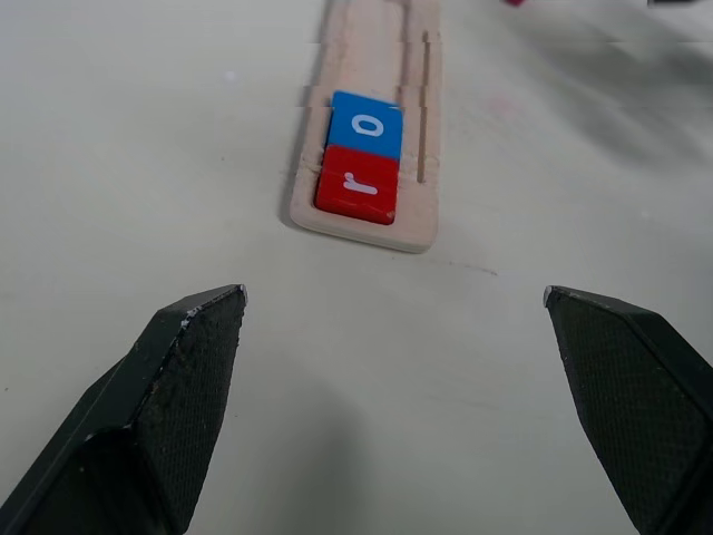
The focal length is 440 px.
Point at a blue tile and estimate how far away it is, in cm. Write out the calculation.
Location: (368, 125)
Endpoints: (332, 117), (401, 132)
Apparent span = √((401 − 332)² + (132 − 117)²) = 71 px
Real span ≈ 3.1 cm
Distance = focal length × real span / apparent span = 440 × 3.1 / 71 = 19.2 cm
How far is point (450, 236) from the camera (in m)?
0.175
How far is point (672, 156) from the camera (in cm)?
23.4
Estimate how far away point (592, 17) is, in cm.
28.2
